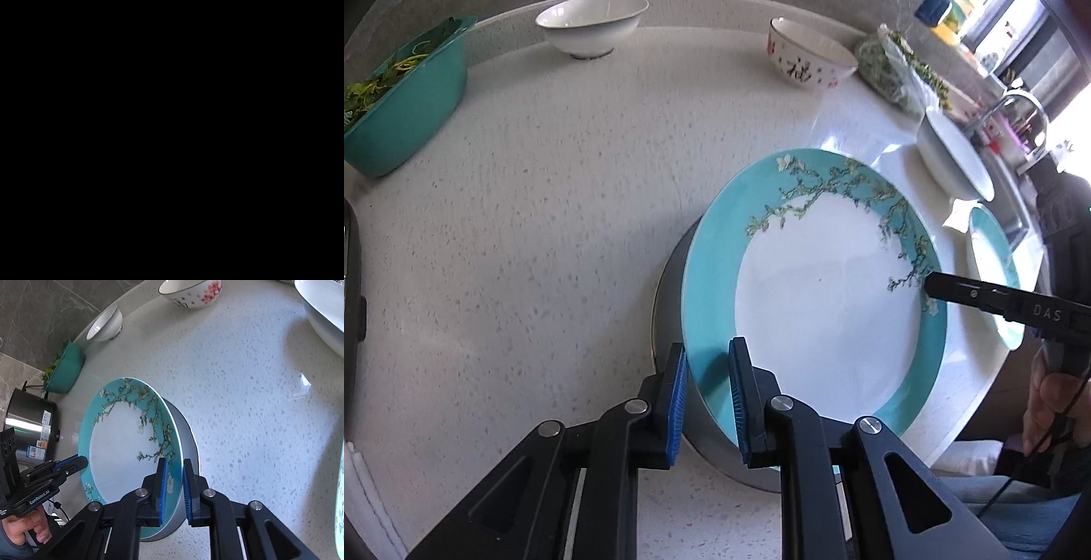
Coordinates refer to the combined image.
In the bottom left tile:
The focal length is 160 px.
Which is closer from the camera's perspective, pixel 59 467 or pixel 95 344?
pixel 59 467

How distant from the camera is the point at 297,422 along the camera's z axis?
4.47 inches

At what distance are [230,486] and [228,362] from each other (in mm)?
136

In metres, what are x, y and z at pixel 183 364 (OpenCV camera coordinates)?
(0.015, -0.074, 0.195)

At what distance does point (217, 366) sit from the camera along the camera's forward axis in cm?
16.9

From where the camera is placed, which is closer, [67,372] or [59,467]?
[59,467]

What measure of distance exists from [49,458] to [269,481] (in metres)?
0.505

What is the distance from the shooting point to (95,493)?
0.185 m

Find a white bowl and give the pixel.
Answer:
(104, 324)

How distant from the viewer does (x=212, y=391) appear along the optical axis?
166 millimetres

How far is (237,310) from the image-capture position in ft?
0.563

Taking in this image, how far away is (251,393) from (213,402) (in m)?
0.043

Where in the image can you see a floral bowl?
[193,286]

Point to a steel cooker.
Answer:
(31, 422)

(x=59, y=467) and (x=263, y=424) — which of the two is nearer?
(x=263, y=424)

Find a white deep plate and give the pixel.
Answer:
(336, 317)

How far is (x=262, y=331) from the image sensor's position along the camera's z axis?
14.5 centimetres

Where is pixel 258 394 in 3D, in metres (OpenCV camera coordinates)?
(0.087, -0.026, 0.137)

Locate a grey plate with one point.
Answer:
(187, 440)

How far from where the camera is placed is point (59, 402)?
456mm

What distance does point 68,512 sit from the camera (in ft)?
0.928

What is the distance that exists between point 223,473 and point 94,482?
177mm
